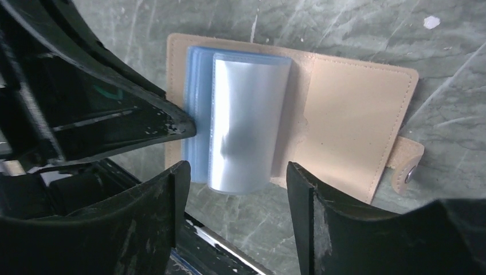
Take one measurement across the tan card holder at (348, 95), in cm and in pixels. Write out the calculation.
Actual size ~ 10.8 cm
Opposite edges: (280, 185), (303, 51)
Size in pixels = sqrt((303 - 280)**2 + (185 - 51)**2) = 136 px
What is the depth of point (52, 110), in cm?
14.0
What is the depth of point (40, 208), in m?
0.299
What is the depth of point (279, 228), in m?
0.221
